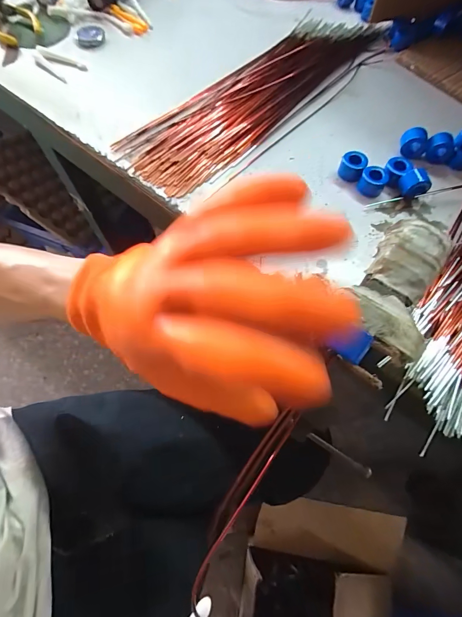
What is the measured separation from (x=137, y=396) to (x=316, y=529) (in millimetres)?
515

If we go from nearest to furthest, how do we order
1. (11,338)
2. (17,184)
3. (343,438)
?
1. (17,184)
2. (343,438)
3. (11,338)

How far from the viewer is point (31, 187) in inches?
28.92

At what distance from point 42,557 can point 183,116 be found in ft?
1.580

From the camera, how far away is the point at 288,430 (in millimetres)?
163

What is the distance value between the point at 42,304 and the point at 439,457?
0.898 m

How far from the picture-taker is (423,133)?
339 mm

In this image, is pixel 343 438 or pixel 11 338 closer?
pixel 343 438

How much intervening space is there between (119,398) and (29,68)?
44.8 cm

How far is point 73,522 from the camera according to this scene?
332 mm

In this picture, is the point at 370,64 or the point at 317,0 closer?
the point at 370,64

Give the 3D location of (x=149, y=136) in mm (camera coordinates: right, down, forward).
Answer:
(-93, -196, 362)

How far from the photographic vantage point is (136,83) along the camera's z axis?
482mm

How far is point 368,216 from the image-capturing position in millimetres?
325

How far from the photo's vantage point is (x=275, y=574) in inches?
29.47

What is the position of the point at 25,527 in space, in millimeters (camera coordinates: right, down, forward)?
(-193, 204, 297)

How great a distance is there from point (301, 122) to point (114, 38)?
29.3cm

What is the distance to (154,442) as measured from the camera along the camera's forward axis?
377 mm

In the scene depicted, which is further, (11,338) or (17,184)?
(11,338)

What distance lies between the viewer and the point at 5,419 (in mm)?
373

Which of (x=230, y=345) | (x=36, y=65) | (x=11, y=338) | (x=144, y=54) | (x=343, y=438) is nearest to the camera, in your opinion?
(x=230, y=345)

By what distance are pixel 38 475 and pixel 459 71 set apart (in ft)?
2.281

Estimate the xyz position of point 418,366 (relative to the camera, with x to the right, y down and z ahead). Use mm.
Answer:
(147, 46, 249)
